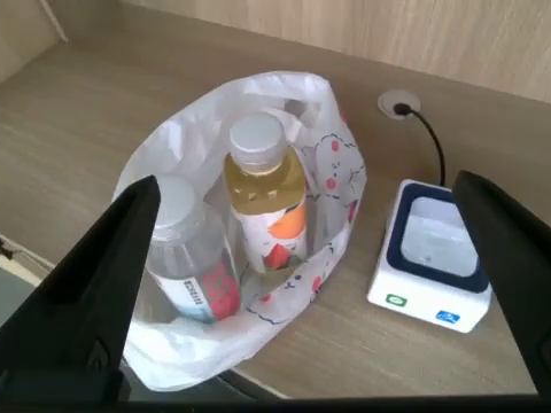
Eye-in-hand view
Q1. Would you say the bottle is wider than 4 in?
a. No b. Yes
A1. a.

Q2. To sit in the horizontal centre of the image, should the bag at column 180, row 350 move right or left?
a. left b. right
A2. b.

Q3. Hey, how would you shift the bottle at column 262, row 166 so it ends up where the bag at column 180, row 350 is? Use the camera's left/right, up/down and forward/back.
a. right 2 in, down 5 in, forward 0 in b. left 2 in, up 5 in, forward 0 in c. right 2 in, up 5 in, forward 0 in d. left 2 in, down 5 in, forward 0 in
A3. d.

